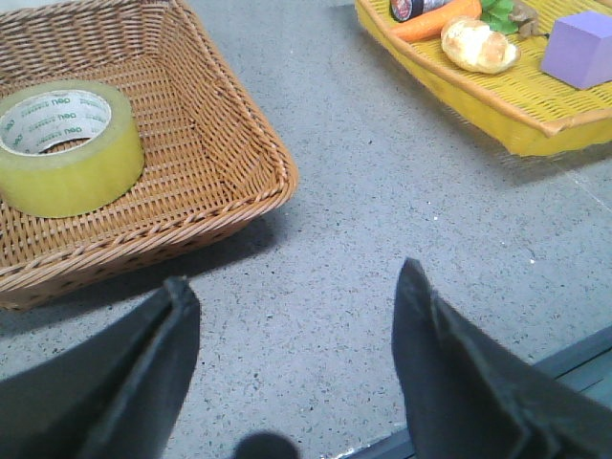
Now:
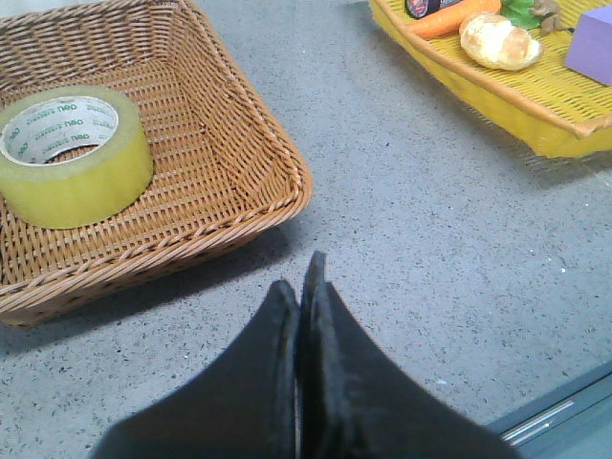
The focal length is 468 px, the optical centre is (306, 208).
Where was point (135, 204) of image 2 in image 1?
[126, 195]
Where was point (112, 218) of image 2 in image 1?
[104, 208]
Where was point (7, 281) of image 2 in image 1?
[2, 265]
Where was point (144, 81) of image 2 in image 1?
[135, 78]
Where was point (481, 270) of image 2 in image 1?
[455, 260]
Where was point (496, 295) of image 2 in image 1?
[469, 284]
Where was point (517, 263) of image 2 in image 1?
[490, 254]
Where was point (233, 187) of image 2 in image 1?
[222, 181]
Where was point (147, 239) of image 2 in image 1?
[138, 228]
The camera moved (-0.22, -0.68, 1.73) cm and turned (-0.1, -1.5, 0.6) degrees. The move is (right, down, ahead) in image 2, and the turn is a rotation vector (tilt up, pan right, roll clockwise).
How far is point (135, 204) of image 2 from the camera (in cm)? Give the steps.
In image 1: (126, 195)
Lens distortion: small
Without the rotation = (126, 195) rotated by (0.1, 1.5, -0.6) degrees = (140, 196)
Parallax in y = 196 − 204 = -8 px, too small to triangulate
Depth by eye ≈ 36.4 cm
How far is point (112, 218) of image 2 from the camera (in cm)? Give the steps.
In image 1: (104, 208)
Lens distortion: small
Without the rotation = (104, 208) rotated by (0.1, 1.5, -0.6) degrees = (118, 209)
Parallax in y = 209 − 218 = -9 px, too small to triangulate
Depth by eye ≈ 35.4 cm
